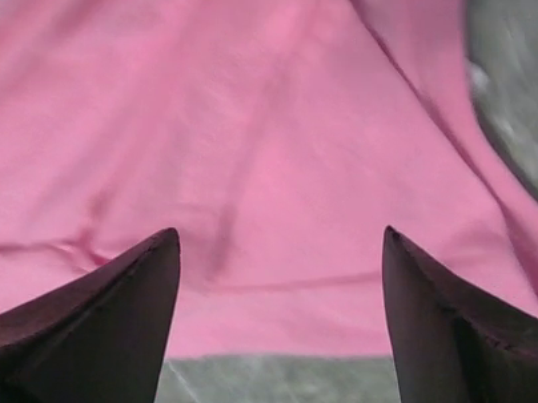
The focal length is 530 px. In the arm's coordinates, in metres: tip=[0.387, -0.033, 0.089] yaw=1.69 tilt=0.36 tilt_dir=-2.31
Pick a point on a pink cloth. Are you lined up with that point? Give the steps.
Pink cloth: pixel (211, 49)
Going straight down, the gripper lands at: (332, 116)
Error right in the image ≈ -0.048 m
Error up in the image ≈ 0.024 m
Image right, in the arm's axes = (cos(yaw), sin(yaw)) = (cos(1.69), sin(1.69)) = (-0.119, 0.993)
Image up, in the arm's axes = (-sin(yaw), cos(yaw)) = (-0.993, -0.119)
Move = error right * image right + error up * image up = -0.048 * (-0.119, 0.993) + 0.024 * (-0.993, -0.119) = (-0.018, -0.051) m
New position = tip + move = (0.387, -0.033) + (-0.018, -0.051) = (0.369, -0.084) m
Length of the move = sqrt((-0.018)^2 + (-0.051)^2) = 0.054 m
Lined up (within 0.02 m)? 0.054 >= 0.02, so no
